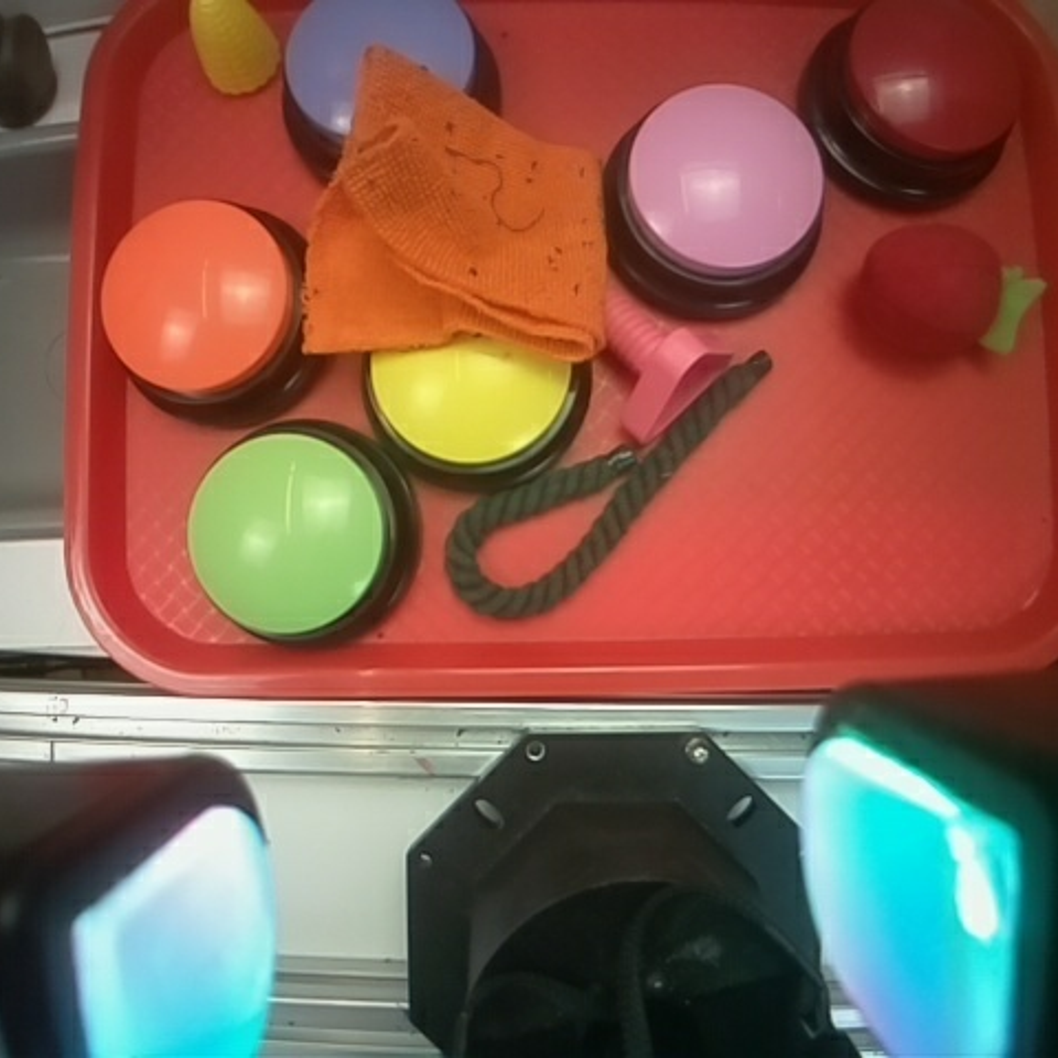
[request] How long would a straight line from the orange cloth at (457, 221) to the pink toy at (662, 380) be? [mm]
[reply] 84 mm or so.
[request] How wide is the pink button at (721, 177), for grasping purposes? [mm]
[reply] About 73 mm across.
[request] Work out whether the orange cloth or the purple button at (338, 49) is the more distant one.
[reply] The purple button is further away.
